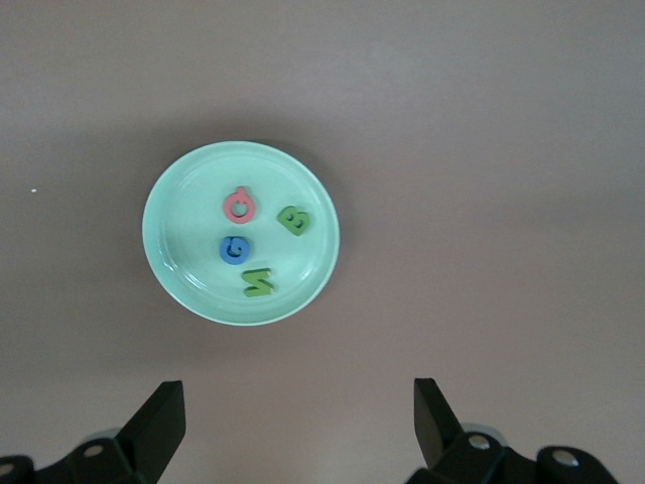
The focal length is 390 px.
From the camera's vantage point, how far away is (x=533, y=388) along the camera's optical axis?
1.687 ft

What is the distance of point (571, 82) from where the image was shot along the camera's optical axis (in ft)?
1.278

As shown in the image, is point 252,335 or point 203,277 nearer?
point 203,277

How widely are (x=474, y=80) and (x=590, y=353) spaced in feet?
1.249

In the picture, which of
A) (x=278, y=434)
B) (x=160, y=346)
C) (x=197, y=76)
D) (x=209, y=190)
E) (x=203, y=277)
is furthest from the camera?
(x=278, y=434)

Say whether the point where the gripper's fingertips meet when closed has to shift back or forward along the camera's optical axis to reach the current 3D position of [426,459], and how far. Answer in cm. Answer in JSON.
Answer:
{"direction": "back", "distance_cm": 3.6}

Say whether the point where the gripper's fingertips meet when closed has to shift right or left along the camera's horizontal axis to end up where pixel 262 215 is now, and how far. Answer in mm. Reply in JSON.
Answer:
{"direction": "left", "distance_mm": 55}

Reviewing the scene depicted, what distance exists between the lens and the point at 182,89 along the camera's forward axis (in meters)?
0.371

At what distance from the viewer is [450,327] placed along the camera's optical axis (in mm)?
475

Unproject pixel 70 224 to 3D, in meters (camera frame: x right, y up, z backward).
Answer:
(-0.268, 0.020, -0.406)

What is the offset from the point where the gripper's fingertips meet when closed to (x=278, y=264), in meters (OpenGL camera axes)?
(-0.040, 0.036, -0.269)

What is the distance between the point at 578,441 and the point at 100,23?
2.517ft

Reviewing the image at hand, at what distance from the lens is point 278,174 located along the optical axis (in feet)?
1.308

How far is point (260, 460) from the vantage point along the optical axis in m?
0.526

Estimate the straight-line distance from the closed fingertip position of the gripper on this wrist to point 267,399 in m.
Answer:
0.364

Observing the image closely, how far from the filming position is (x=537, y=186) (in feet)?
1.388

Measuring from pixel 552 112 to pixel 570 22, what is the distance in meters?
0.082

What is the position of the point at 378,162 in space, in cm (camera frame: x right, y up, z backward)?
(5.6, 8.4, -40.5)

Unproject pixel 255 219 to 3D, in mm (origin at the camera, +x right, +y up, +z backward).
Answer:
(-74, 26, -415)

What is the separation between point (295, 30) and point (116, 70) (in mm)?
172

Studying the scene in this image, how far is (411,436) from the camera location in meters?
0.527

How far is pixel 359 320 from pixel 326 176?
6.89 inches

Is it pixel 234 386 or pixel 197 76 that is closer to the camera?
pixel 197 76

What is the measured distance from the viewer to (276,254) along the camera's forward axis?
1.407 feet

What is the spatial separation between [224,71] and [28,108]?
0.622 ft

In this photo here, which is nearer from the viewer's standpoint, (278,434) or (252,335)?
(252,335)

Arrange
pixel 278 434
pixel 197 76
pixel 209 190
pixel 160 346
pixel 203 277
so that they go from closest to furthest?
pixel 197 76 → pixel 209 190 → pixel 203 277 → pixel 160 346 → pixel 278 434
